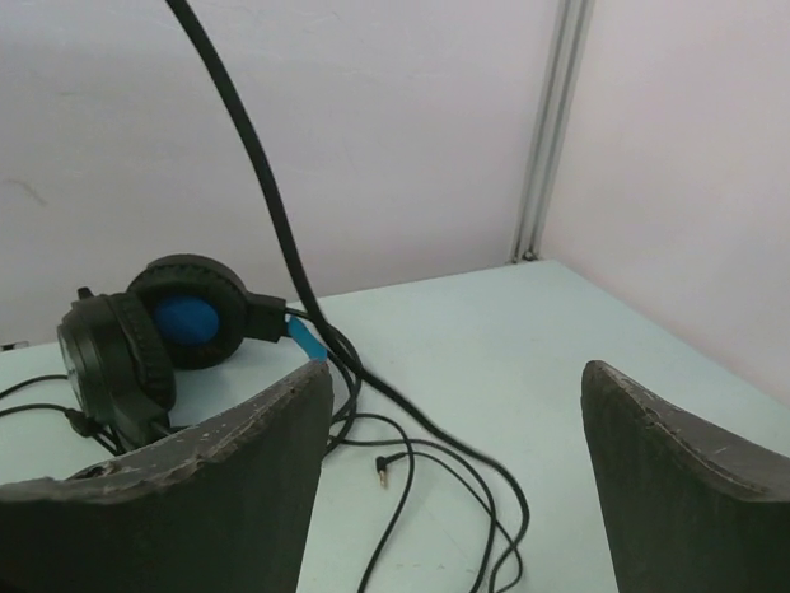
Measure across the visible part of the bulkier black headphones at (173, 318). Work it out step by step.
True size ≈ 14.7 cm
Opposite edges: (78, 400), (230, 270)
Apparent size = √((230 - 78)² + (400 - 270)²) = 200 px
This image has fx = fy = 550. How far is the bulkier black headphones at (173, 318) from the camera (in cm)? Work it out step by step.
Distance from the camera = focal length · true size / apparent size = 550 · 14.7 / 200 = 40.4 cm
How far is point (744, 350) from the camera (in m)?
0.597
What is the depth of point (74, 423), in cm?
40.8
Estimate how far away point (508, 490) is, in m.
0.415
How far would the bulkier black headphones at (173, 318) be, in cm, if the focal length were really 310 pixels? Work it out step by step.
Distance from the camera = focal length · true size / apparent size = 310 · 14.7 / 200 = 22.8 cm
